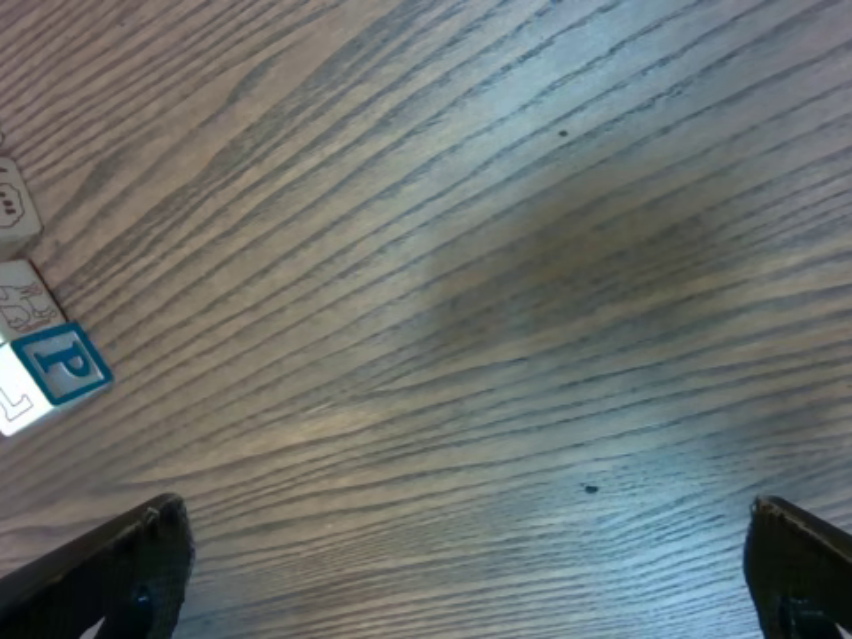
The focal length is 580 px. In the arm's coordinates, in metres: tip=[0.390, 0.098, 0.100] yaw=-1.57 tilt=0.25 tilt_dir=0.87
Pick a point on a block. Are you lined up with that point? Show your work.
Block: pixel (41, 373)
Where the gripper would land: (528, 339)
Gap right in the image ≈ -0.179 m
Gap up in the image ≈ -0.018 m
Image right, in the arm's axes = (cos(yaw), sin(yaw)) = (cos(-1.57), sin(-1.57)) = (0.001, -1.000)
Image up, in the arm's axes = (-sin(yaw), cos(yaw)) = (1.000, 0.001)
Move = gap right × image right + gap up × image up = -0.179 × (0.001, -1.000) + (-0.018) × (1.000, 0.001) = (-0.018, 0.179) m
New position = tip + move = (0.390, 0.098) + (-0.018, 0.179) = (0.372, 0.277) m
Length of the move = √((-0.018)² + 0.179²) = 0.180 m
Lined up (within 0.02 m)? 0.180 ≥ 0.02, so no
